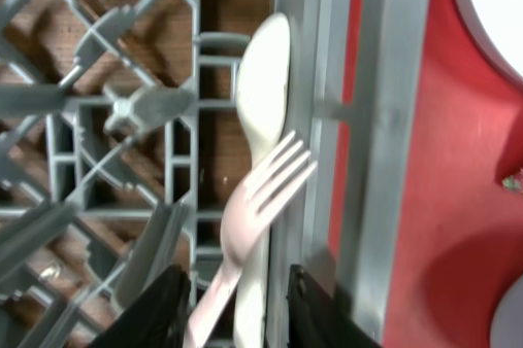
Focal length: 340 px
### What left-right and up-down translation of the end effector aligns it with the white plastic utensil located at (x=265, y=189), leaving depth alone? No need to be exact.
10 millimeters to the right and 16 millimeters up to line up with the white plastic utensil located at (x=265, y=189).

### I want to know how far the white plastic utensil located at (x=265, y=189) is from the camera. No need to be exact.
It's about 110 millimeters away.

